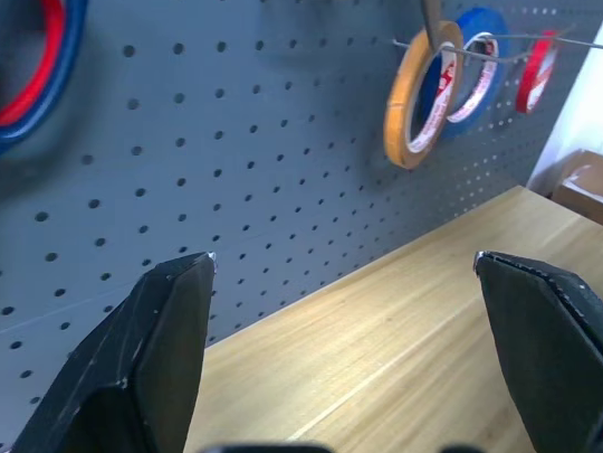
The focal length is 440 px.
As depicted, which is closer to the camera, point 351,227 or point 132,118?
point 132,118

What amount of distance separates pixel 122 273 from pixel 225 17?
0.15 meters

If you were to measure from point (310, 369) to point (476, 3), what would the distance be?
1.034 ft

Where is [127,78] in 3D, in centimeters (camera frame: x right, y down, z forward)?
(-7.8, -6.7, 20.0)

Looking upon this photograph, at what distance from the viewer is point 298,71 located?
263 millimetres

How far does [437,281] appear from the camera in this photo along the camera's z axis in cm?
45.2

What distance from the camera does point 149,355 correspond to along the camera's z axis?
0.217 ft

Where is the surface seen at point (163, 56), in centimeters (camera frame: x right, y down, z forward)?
(-6.4, -7.9, 20.6)

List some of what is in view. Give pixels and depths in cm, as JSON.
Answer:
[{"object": "yellow tape", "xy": [414, 97], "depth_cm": 29.6}]

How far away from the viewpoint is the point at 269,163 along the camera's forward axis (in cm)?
28.8

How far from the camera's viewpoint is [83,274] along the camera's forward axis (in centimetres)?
23.7

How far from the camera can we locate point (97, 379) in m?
0.06

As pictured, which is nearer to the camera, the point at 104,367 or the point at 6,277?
the point at 104,367

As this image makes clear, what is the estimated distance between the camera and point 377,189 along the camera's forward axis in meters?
0.39

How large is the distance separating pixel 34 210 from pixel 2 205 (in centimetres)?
1.3

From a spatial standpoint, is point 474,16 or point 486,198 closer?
point 474,16

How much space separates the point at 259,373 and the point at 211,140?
18.2cm

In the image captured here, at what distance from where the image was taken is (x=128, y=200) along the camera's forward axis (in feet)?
0.76
